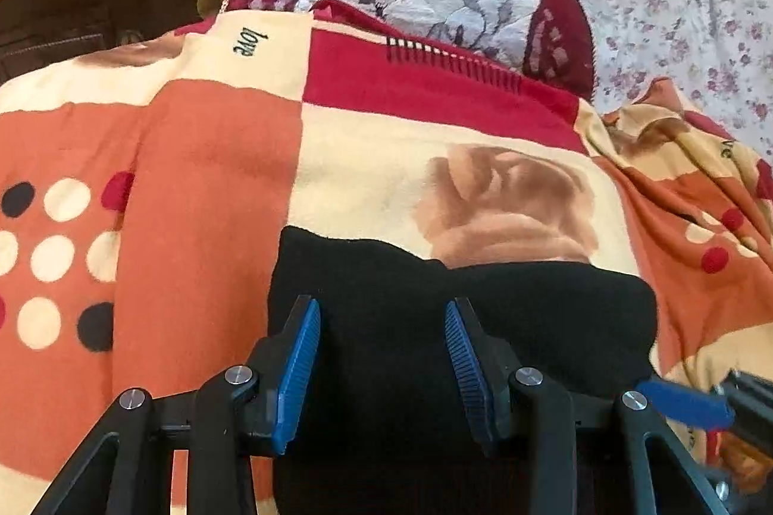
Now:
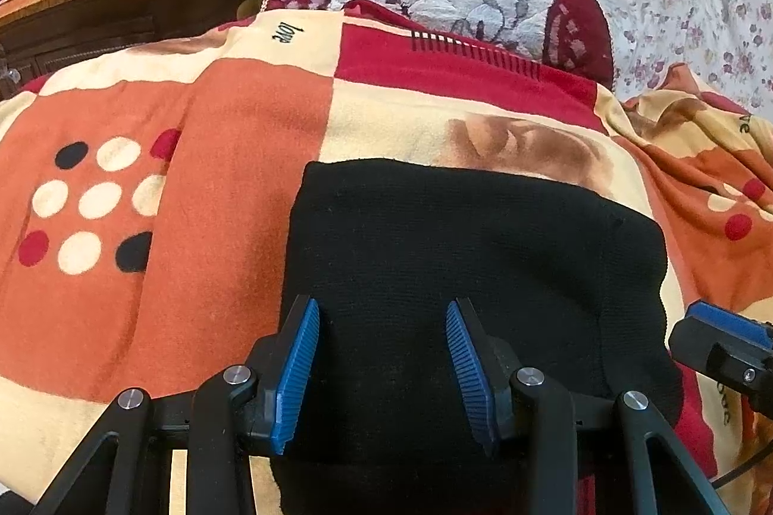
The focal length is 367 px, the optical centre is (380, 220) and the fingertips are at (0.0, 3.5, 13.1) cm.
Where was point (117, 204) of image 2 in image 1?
[71, 265]
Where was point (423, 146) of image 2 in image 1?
[402, 191]
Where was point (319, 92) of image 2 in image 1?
[286, 121]
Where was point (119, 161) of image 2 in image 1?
[69, 209]
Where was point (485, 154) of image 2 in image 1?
[468, 198]
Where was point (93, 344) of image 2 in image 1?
[71, 424]
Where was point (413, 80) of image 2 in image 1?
[389, 101]
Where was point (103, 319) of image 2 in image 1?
[76, 398]
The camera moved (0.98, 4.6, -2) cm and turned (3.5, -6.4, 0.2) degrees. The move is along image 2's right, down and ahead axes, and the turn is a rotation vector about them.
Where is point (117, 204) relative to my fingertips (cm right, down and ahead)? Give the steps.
In image 1: (71, 265)
Lens distortion: too large to triangulate
Estimated depth ≈ 19.1 cm
Right of the camera ≈ -16.9 cm
Down from the camera ≈ -1.0 cm
Offset = (right, down, depth) - fingertips = (-16.9, -1.0, 19.1) - (0.0, 3.5, 13.1) = (-16.9, -4.5, 6.0) cm
Would closing now pinch that exact spot? no
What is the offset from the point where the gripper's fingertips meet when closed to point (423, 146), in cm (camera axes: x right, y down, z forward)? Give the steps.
In image 1: (402, 191)
Lens distortion: small
Without the rotation = (402, 191) rotated by (-3.5, 6.4, -0.2) degrees = (443, 213)
Disparity in y = 213 - 146 = 67 px
Pixels from centre = 213 - 220 = -7 px
Depth = (focal length * move down - pixels from centre * move ahead) / disparity = (367 * 4.6 - (-7) * (-2)) / 67 = (1688.2 - 14) / 67 = 1674.2 / 67 = 25.0 cm
Right of the camera ≈ 3.0 cm
Down from the camera ≈ -5.2 cm
Offset = (right, down, depth) - fingertips = (3.0, -5.2, 25.0) - (0.0, 3.5, 13.1) = (3.0, -8.7, 11.9) cm
Would closing now pinch that exact spot? no
